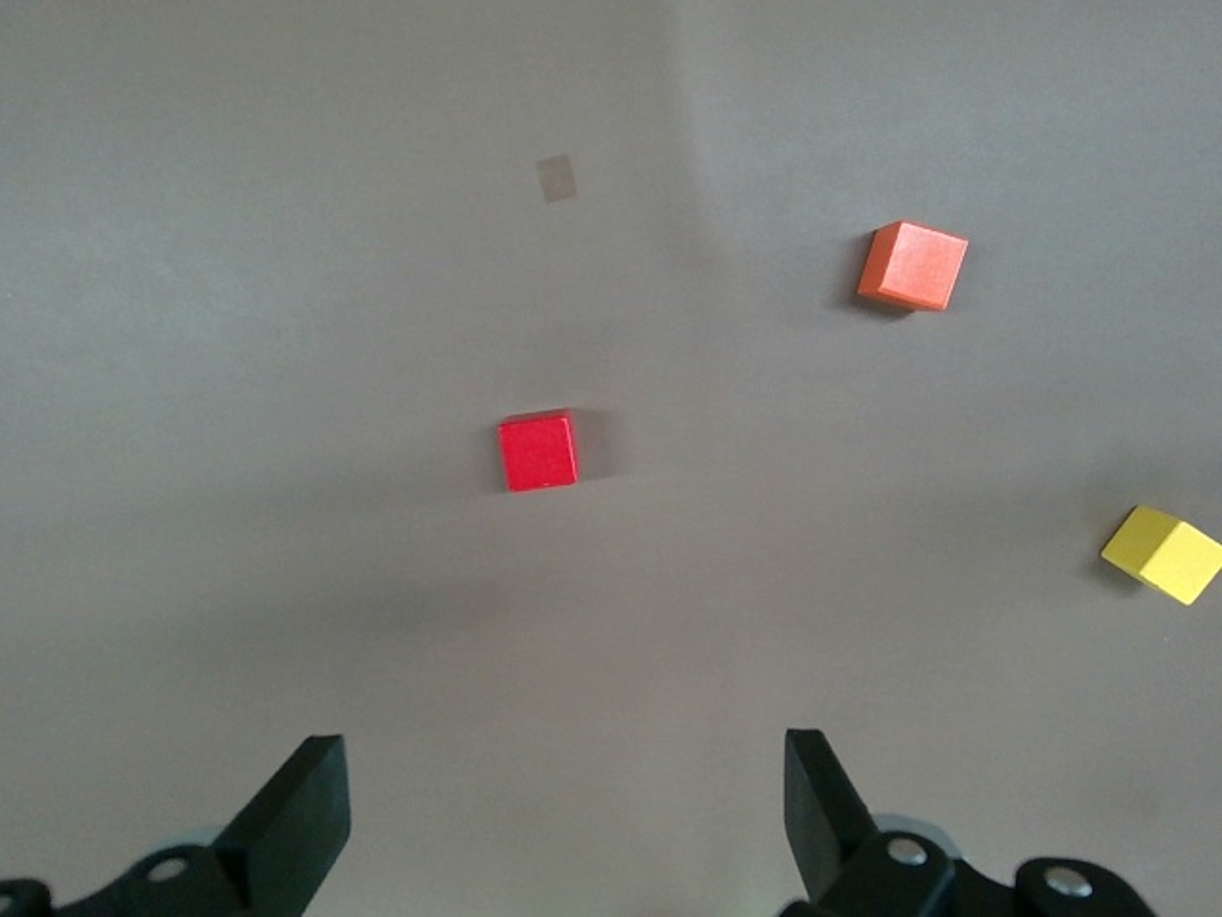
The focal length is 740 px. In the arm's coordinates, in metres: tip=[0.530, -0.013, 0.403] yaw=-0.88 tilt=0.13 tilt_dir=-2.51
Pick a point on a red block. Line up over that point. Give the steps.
Red block: pixel (539, 455)
Going straight down, the gripper lands at: (607, 435)
Offset right in the image ~ -0.048 m
Offset up in the image ~ -0.006 m
Image right, in the arm's axes = (cos(yaw), sin(yaw)) = (cos(-0.88), sin(-0.88)) = (0.637, -0.771)
Image up, in the arm's axes = (-sin(yaw), cos(yaw)) = (0.771, 0.637)
Move = offset right * image right + offset up * image up = -0.048 * (0.637, -0.771) + (-0.006) * (0.771, 0.637) = (-0.035, 0.033) m
Target = tip + move = (0.530, -0.013) + (-0.035, 0.033) = (0.495, 0.020) m
Length of the move = sqrt((-0.035)**2 + 0.033**2) = 0.048 m
Lined up before moving (within 0.02 m)? 0.048 >= 0.02, so no
